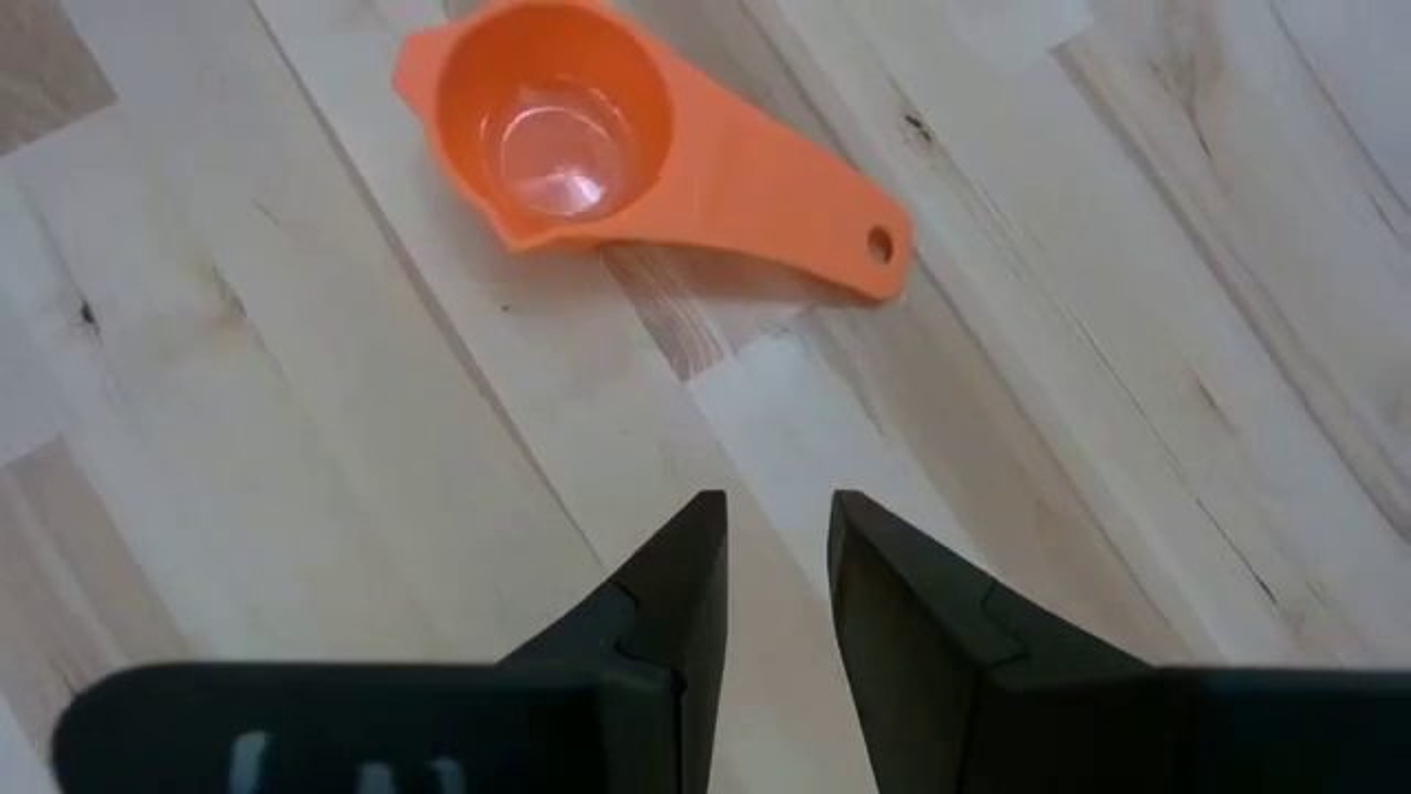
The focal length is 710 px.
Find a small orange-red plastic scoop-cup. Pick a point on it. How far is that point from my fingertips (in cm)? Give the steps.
Where the fingertips would meet: pixel (784, 522), depth ≈ 10.9 cm
Small orange-red plastic scoop-cup: pixel (596, 144), depth ≈ 19.3 cm
Forward = object depth - fingertip depth = 19.3 - 10.9 = 8.4 cm
Right of the fingertips ≈ -4.3 cm
Down from the fingertips ≈ -8.9 cm
Straight-line distance = √(forward² + right² + down²) = √(8.4² + (-4.3)² + (-8.9)²) = 13.0 cm
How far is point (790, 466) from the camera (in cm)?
19.6
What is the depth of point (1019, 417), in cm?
20.4
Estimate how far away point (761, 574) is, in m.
0.191
